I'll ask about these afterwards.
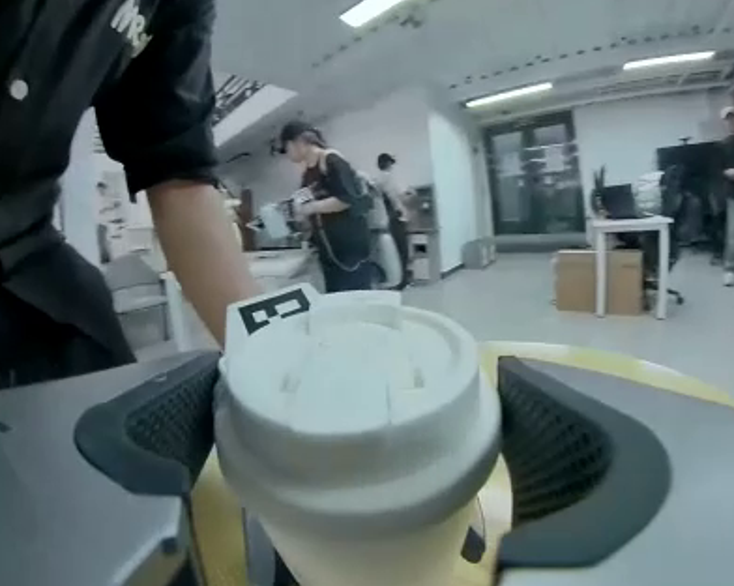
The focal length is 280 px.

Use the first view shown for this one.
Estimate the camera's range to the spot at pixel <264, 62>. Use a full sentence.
The distance from the camera to the spot at pixel <264, 62> comes out to 2.5 m.
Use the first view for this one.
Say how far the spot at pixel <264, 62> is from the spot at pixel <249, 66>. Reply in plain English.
Straight-line distance, the spot at pixel <264, 62> to the spot at pixel <249, 66>: 0.2 m.
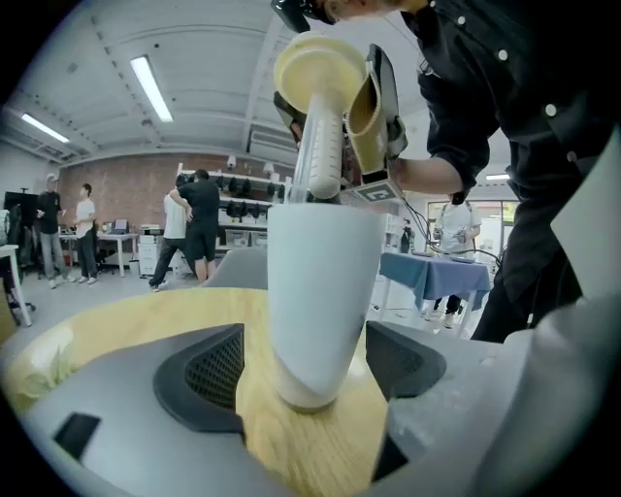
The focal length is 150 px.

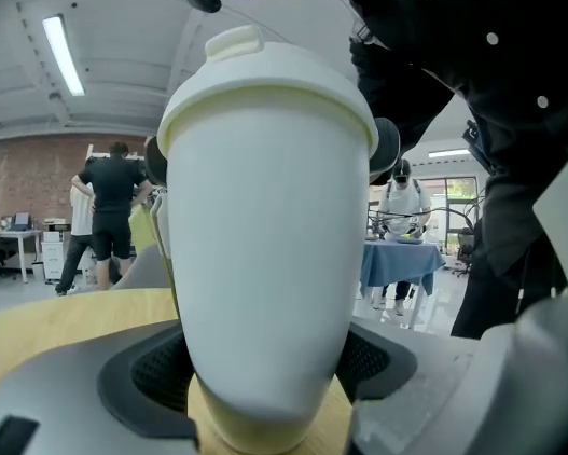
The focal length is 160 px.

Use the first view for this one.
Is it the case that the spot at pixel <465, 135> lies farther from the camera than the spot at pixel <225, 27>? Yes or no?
yes
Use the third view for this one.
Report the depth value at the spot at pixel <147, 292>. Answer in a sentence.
In camera coordinates, the spot at pixel <147, 292> has a depth of 0.2 m.
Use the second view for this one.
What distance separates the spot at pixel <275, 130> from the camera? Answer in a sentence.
Seen from the camera, the spot at pixel <275, 130> lies at a depth of 2.2 m.
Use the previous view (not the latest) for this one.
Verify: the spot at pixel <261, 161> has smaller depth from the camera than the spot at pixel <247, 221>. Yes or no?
no
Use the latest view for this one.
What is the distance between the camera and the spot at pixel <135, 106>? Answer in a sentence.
The spot at pixel <135, 106> has a depth from the camera of 1.7 m.
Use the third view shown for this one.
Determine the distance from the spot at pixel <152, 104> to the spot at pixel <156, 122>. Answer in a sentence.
A straight line from the spot at pixel <152, 104> to the spot at pixel <156, 122> would be 0.5 m long.
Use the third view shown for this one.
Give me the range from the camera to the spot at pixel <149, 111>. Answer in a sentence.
Seen from the camera, the spot at pixel <149, 111> lies at a depth of 1.9 m.
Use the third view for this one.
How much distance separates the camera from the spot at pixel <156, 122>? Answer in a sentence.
The spot at pixel <156, 122> has a depth from the camera of 2.2 m.
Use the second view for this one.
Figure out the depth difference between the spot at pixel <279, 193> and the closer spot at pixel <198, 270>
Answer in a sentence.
How much farther the spot at pixel <279, 193> is than the spot at pixel <198, 270> from the camera: 1.0 m.
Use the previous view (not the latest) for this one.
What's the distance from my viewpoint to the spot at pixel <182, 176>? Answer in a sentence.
Seen from the camera, the spot at pixel <182, 176> lies at a depth of 1.8 m.
